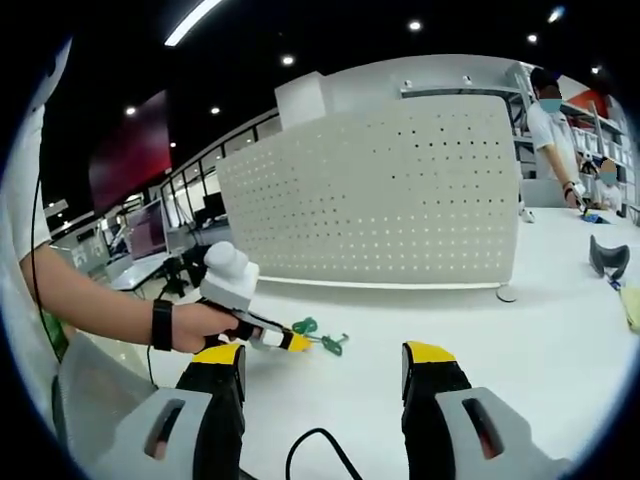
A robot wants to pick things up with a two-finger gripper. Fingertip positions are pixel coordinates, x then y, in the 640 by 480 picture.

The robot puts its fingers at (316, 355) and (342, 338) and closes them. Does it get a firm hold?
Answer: Yes

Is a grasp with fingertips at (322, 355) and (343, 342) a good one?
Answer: Yes

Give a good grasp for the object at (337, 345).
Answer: [[323, 354], [340, 342]]

